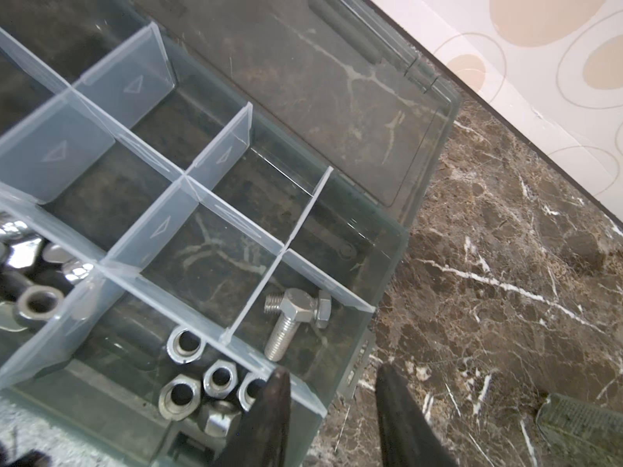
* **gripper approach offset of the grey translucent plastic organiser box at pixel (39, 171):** 0.09 m
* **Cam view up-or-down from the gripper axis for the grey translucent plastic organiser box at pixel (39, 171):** Up
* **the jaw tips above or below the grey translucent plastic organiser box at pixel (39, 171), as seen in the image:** Below
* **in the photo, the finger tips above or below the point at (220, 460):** Above
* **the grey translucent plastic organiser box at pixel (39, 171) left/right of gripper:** Left
